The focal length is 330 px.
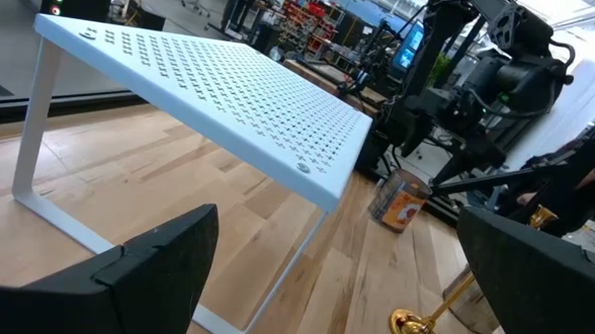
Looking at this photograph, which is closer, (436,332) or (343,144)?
(343,144)

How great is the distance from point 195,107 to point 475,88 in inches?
16.97

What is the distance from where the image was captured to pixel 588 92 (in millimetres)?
3058

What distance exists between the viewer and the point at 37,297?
0.045m

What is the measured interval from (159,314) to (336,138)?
22.6cm

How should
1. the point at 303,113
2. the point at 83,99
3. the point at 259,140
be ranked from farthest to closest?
the point at 83,99 → the point at 303,113 → the point at 259,140

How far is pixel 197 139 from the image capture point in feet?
1.644

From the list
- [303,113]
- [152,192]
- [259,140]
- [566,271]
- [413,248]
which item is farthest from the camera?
[413,248]

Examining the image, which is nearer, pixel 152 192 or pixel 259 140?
pixel 259 140

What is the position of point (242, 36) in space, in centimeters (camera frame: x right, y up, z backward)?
(-64.1, 151.7, -384.9)

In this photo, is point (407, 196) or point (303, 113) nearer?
point (303, 113)

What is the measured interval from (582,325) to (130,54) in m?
0.267

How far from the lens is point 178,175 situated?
1.323 feet

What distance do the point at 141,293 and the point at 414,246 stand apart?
1.716 feet

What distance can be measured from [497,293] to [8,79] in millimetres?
2596

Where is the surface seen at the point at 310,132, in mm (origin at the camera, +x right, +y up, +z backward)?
(10, 28, -265)

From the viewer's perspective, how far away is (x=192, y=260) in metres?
0.089

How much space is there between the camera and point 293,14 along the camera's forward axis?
363.4 cm

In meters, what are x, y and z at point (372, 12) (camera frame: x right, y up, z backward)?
(0.817, 1.669, -3.512)

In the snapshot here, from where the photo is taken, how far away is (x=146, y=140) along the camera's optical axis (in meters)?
0.438

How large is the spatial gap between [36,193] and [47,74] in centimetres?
11.3

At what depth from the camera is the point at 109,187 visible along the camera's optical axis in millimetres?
335

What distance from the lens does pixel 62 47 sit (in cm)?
21.8
